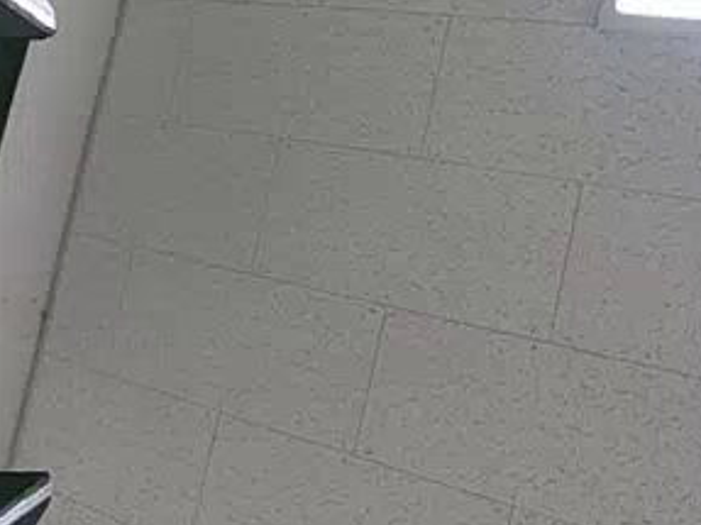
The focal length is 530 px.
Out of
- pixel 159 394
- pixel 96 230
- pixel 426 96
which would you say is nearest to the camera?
pixel 426 96

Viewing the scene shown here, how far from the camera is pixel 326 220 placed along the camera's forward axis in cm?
107.4

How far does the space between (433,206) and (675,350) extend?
0.478m

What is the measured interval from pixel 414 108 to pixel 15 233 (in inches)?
34.61

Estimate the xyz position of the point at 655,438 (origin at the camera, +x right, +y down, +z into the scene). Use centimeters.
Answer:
(50.9, 29.4, 90.6)

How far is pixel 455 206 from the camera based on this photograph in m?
1.018

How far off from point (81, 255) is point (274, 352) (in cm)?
53.4

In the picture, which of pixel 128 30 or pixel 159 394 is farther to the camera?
pixel 128 30

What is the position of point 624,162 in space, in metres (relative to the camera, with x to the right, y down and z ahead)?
(0.484, -0.178, 0.957)

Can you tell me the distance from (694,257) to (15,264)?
1.325m

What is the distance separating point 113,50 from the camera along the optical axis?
1238 mm

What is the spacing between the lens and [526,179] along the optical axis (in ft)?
3.258

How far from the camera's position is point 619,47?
3.202 ft

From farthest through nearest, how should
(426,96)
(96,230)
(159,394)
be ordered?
(96,230)
(159,394)
(426,96)

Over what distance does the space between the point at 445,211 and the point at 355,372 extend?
357 millimetres

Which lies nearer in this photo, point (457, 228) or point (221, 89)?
point (457, 228)

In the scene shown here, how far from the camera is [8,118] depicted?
1015 mm

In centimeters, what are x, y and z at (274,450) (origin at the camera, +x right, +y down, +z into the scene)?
(-15.3, 37.8, 105.5)

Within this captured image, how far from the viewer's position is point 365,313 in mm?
1039

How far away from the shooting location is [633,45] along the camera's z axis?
0.971m

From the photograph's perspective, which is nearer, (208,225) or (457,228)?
(457,228)

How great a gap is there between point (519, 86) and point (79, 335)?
1.086 meters

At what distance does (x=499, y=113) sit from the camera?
1014mm
